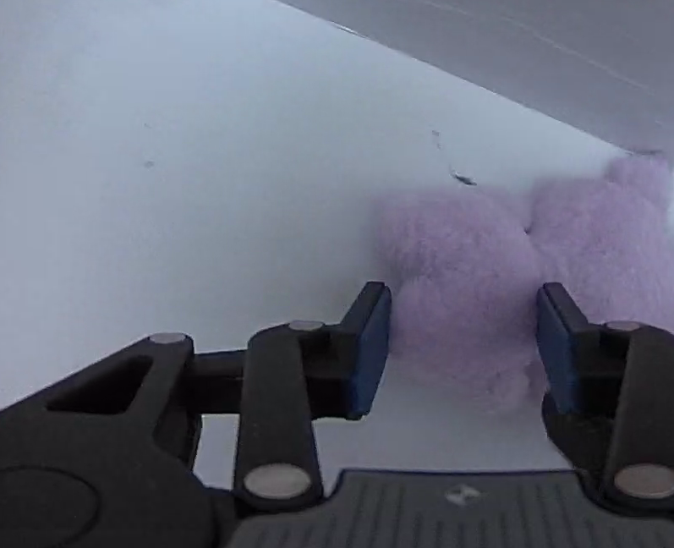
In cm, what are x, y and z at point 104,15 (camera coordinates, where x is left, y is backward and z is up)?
(6.4, -15.0, 6.4)

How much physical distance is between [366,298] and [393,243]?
3.7 cm

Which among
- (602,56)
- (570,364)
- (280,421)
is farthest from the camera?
(602,56)

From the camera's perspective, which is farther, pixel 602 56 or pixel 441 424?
pixel 441 424

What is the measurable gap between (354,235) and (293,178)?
2.3cm

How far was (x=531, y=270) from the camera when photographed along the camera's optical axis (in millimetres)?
159

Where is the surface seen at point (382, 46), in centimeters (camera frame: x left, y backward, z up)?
(-1.2, -17.1, 6.4)

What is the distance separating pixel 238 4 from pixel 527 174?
10.2 centimetres

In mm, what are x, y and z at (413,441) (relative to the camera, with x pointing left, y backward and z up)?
(-21, -181, -50)

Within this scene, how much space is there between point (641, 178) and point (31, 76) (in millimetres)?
189

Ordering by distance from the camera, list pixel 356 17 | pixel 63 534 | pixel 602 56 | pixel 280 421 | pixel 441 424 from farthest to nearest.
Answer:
pixel 441 424 → pixel 356 17 → pixel 602 56 → pixel 280 421 → pixel 63 534

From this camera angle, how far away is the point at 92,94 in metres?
0.152

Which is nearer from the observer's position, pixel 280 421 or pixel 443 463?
pixel 280 421

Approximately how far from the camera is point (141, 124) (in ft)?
0.513

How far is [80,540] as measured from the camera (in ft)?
0.187

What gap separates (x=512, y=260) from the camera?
0.521 ft

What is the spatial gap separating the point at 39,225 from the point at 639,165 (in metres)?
0.185

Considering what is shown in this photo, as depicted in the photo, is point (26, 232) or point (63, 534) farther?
point (26, 232)

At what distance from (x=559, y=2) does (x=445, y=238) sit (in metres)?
0.068

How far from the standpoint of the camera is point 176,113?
0.159 m

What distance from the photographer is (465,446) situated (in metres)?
0.186

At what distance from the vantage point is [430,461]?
7.21 inches

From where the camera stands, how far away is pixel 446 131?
0.593 ft
